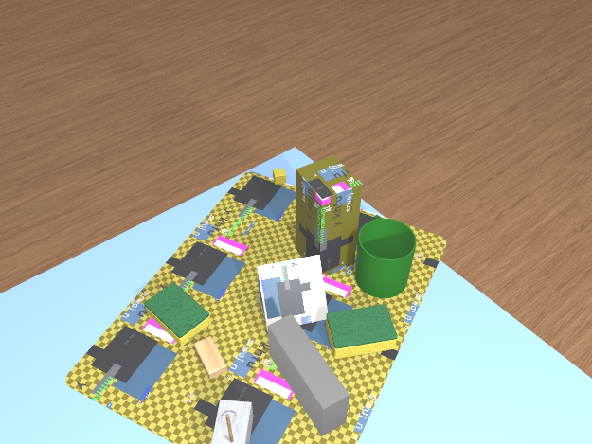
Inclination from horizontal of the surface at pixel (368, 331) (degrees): 0°
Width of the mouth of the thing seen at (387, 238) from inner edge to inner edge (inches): 3.2 in
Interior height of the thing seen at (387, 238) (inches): 3.4 in
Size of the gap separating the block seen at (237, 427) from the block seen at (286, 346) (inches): 2.5 in
